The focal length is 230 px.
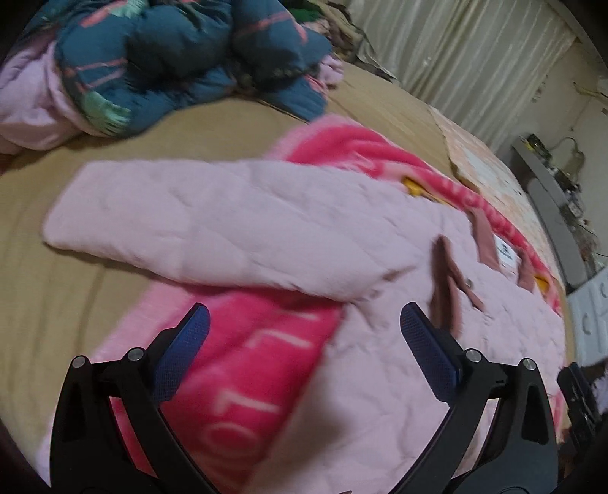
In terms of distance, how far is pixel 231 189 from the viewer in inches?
9.29

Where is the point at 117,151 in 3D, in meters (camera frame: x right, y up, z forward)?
(-0.310, 0.152, 0.276)

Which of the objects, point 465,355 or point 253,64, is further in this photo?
point 253,64

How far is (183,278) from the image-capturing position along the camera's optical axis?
0.596 ft

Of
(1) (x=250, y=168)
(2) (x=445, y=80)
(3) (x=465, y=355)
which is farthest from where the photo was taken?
(2) (x=445, y=80)

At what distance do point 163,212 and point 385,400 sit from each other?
0.864 ft

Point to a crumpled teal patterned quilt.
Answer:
(182,57)

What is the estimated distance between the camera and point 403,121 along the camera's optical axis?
0.669 metres

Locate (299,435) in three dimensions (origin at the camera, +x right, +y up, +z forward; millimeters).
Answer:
(-3, -134, 122)

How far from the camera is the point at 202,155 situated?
12.45 inches

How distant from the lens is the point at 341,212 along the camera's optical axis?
0.232 m

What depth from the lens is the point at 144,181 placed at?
21.9 centimetres

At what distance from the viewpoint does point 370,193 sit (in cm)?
26.8

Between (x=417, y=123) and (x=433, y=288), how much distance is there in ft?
2.460

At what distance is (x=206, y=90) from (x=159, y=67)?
12.2cm

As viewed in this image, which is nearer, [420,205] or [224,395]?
[224,395]

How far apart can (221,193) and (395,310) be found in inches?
8.14

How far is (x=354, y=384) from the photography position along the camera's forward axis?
151 millimetres

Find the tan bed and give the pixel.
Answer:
(49,304)
